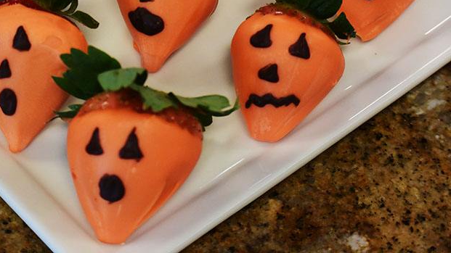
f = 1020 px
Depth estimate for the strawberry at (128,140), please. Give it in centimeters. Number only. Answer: 27.1
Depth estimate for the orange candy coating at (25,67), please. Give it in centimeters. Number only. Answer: 29.3
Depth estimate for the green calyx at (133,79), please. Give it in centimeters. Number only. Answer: 27.0
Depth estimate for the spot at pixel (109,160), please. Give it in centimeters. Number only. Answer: 27.2
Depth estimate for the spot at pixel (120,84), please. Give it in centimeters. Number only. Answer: 26.9
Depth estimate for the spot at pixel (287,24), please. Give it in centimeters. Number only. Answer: 29.9
